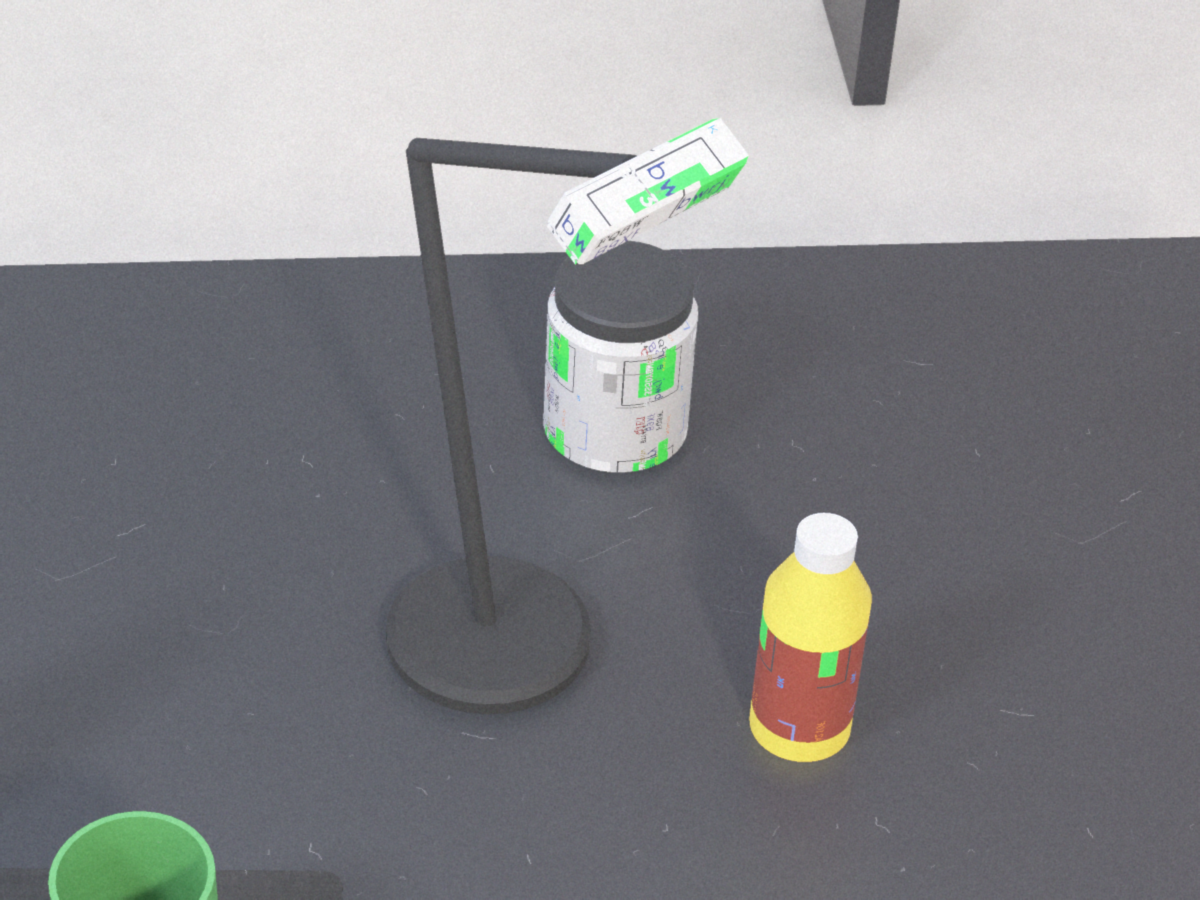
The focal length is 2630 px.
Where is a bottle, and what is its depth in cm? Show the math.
Location: (811, 644)
Opposite edges: (760, 629), (864, 645)
Apparent span = √((864 − 760)² + (645 − 629)²) = 105 px
Physical span ≈ 5.3 cm
Distance from the camera = focal length × physical span ÷ apparent span = 2630 × 5.3 ÷ 105 = 132.8 cm
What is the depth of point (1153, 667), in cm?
144.3
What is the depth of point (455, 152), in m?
1.23
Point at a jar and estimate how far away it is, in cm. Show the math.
Location: (620, 358)
Opposite edges: (546, 352), (693, 360)
Apparent span = √((693 − 546)² + (360 − 352)²) = 147 px
Physical span ≈ 8.4 cm
Distance from the camera = focal length × physical span ÷ apparent span = 2630 × 8.4 ÷ 147 = 150.3 cm
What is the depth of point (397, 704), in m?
1.40
